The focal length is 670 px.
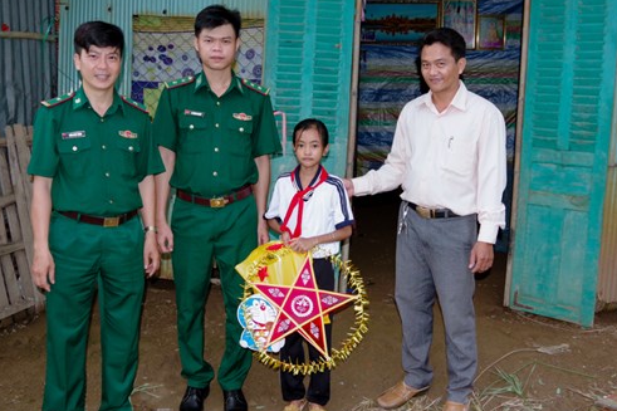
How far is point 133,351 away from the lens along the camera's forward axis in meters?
3.29

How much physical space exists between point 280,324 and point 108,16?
10.8 feet

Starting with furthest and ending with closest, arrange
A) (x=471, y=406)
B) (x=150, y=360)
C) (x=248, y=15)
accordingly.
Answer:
1. (x=248, y=15)
2. (x=150, y=360)
3. (x=471, y=406)

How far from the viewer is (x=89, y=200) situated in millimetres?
2998

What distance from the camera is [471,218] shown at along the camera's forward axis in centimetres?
324

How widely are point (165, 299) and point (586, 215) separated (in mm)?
3171

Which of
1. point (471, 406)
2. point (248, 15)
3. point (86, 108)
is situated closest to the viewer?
point (86, 108)

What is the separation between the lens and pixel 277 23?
195 inches

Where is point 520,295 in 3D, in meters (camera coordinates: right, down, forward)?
(1.61, 0.69, 5.05)

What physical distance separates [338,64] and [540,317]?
2419 mm

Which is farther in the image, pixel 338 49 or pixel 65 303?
pixel 338 49

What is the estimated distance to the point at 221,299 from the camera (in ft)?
17.0

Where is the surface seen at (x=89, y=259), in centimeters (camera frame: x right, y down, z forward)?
(-97, 24, 303)

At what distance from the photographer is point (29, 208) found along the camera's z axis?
4862 millimetres

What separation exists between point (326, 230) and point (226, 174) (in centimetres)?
55

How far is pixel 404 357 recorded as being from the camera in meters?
3.64

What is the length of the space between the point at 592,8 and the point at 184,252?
322 cm

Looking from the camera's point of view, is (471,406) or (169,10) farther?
(169,10)

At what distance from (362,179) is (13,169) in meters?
2.62

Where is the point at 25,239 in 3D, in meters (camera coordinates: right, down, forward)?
(-1.97, 0.24, 4.79)

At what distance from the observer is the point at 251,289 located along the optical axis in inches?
124

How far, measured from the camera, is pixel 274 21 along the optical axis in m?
4.95

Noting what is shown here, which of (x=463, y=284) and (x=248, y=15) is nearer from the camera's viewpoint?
(x=463, y=284)
